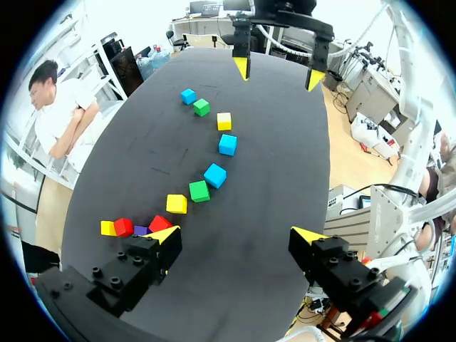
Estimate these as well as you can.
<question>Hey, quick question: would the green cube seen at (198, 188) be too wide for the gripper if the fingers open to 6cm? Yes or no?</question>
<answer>no</answer>
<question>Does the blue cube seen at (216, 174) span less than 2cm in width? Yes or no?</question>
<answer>no</answer>
